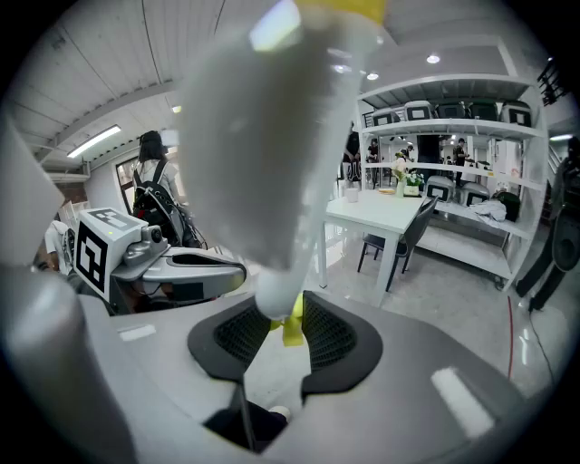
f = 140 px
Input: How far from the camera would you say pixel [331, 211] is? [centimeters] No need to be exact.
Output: 82
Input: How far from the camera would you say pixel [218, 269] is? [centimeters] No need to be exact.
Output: 13
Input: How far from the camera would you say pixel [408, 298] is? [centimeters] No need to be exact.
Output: 88
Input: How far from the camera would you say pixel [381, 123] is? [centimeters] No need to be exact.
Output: 119
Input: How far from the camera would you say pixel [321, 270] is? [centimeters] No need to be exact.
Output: 115
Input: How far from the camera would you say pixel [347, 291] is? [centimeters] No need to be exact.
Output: 114
